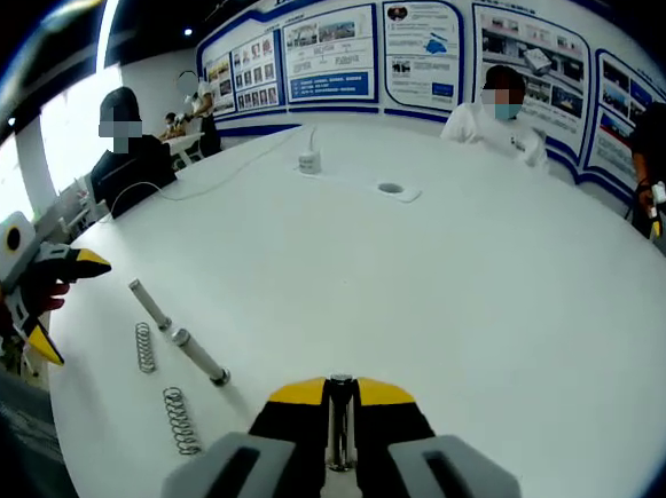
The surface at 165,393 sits 13.0 cm from the camera.
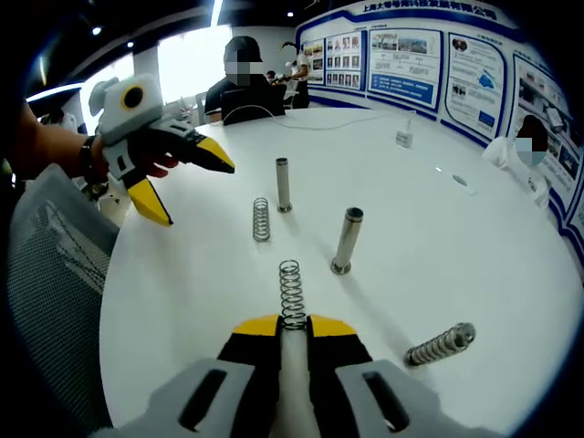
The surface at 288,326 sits 11.7 cm from the camera.
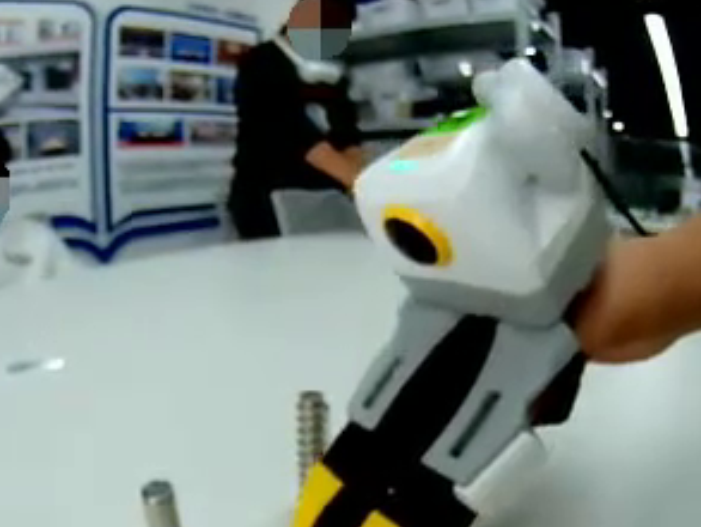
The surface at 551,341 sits 15.9 cm from the camera.
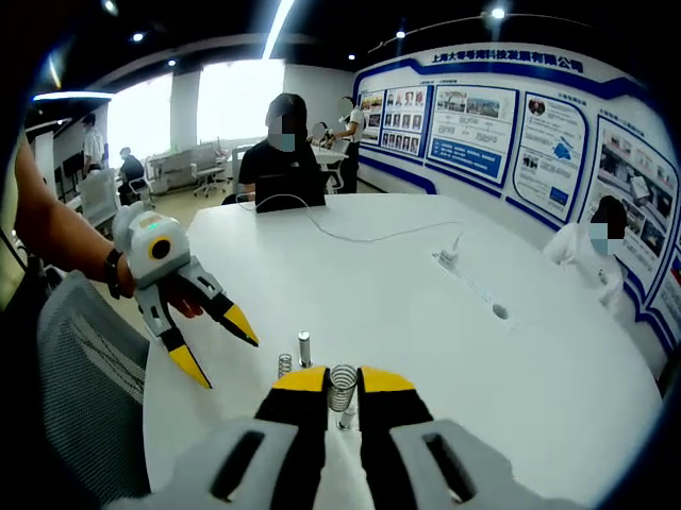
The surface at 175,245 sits 18.4 cm from the camera.
